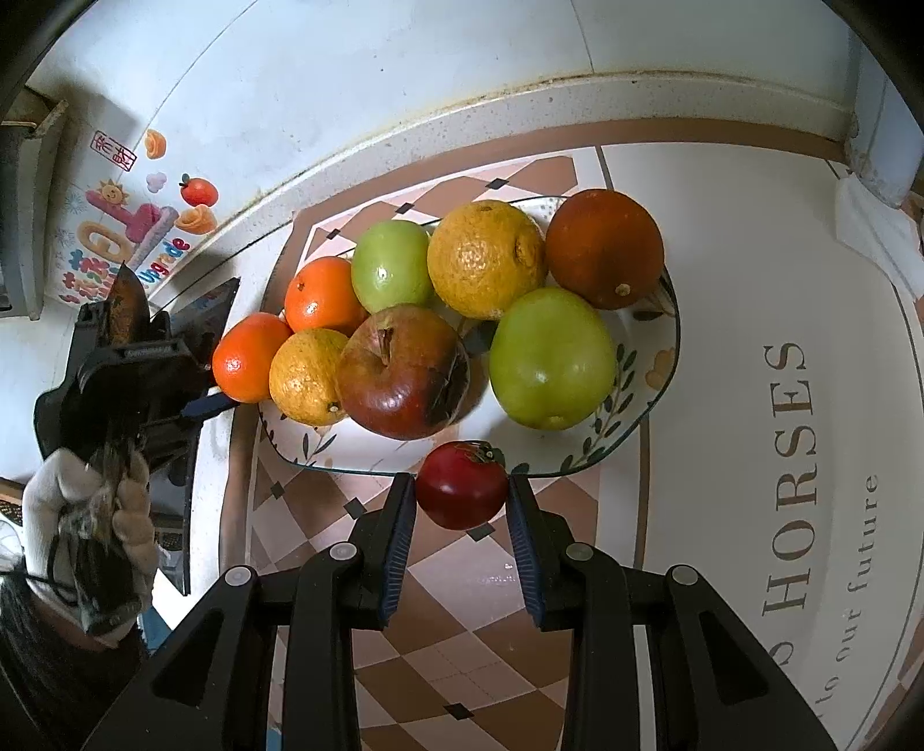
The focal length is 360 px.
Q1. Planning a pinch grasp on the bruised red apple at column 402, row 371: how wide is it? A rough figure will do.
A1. It's about 6 cm across.

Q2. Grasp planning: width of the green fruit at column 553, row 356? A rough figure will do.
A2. It's about 5 cm across.

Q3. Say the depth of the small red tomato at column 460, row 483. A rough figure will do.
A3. It's roughly 11 cm from the lens.

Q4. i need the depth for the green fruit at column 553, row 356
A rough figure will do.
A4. It's roughly 13 cm from the lens.

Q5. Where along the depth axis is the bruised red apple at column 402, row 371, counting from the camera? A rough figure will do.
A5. Around 15 cm.

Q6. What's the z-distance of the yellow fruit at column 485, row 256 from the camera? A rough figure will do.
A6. It's roughly 15 cm from the lens.

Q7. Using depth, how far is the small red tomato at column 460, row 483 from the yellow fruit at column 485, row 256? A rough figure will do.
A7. About 10 cm apart.

